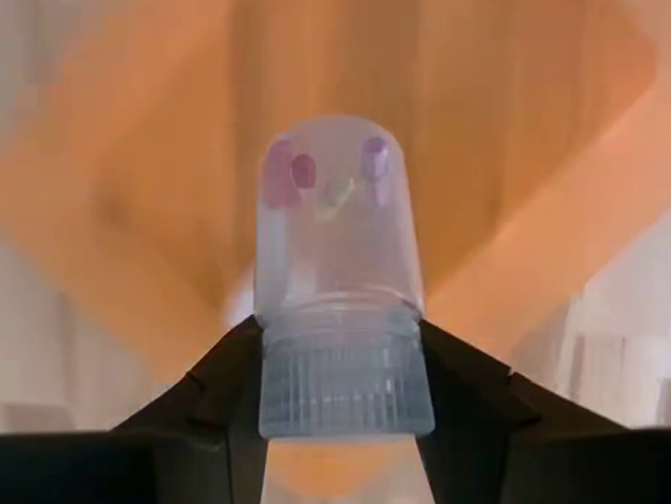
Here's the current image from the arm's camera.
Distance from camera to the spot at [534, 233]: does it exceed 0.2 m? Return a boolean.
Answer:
true
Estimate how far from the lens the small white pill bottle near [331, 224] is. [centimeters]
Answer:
9.4 cm
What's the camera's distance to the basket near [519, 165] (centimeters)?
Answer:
22.8 cm
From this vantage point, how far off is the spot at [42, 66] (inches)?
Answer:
8.1 in
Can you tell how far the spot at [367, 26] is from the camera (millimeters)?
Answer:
212 mm
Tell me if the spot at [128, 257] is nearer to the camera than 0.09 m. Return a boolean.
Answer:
false
